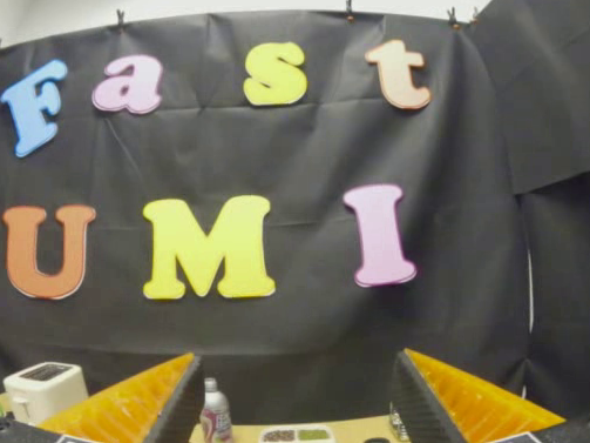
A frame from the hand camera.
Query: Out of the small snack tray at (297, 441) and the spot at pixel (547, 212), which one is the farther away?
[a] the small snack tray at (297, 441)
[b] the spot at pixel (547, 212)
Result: b
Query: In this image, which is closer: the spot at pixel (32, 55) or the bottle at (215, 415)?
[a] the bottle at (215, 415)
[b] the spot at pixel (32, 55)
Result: a
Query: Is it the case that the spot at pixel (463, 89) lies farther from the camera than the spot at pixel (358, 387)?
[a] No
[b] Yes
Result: b
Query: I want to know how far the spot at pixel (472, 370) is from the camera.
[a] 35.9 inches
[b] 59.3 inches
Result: a
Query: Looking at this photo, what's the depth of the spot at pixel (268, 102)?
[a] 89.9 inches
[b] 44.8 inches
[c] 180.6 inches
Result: b
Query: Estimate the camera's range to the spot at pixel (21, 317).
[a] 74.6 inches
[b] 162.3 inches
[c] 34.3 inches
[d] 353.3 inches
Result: c
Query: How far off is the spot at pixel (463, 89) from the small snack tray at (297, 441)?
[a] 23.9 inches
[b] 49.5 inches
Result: b
